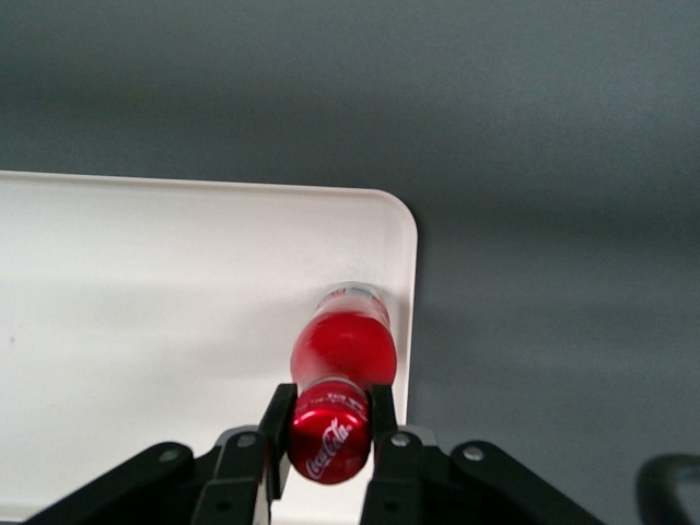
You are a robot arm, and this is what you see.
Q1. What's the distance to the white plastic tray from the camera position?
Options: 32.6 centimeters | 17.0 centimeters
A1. 32.6 centimeters

